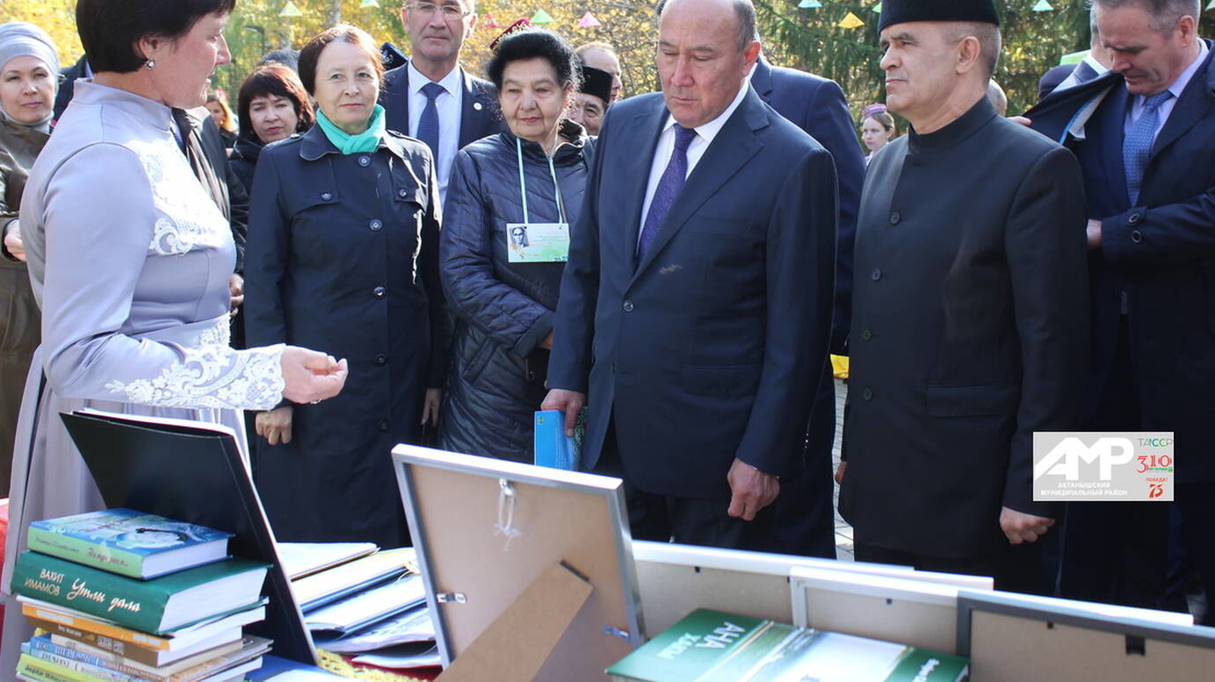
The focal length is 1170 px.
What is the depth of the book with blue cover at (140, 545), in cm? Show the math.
Endpoints: (33, 522), (218, 560)
Actual size ≈ 27.7 cm
Size in the image = sqrt((218 - 33)^2 + (560 - 522)^2) = 189 px
Distance = focal length * actual size / size in the image = 1170 * 27.7 / 189 = 171.5 cm
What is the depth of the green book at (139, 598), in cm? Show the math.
Endpoints: (10, 587), (261, 596)
Actual size ≈ 35.9 cm
Size in the image = sqrt((261 - 10)^2 + (596 - 587)^2) = 251 px
Distance = focal length * actual size / size in the image = 1170 * 35.9 / 251 = 167.3 cm
